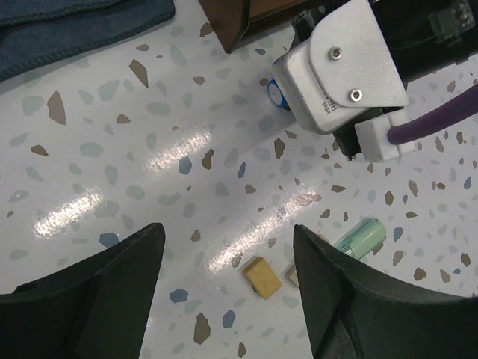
If I'm looking through this camera, how far away is the wooden organiser?
a. 65.4 cm
b. 14.7 cm
c. 24.2 cm
d. 39.8 cm
-> c
The tan rectangular eraser at [259, 273], length end to end?
a. 1.6 cm
b. 7.6 cm
c. 3.5 cm
-> c
How wide is the tan rectangular eraser at [259, 273], so I know how far to open the claw?
a. 8.4 cm
b. 2.2 cm
c. 1.1 cm
d. 4.3 cm
-> b
What depth does the camera see the tan rectangular eraser at [259, 273] at?
a. 50.9 cm
b. 26.5 cm
c. 98.0 cm
-> b
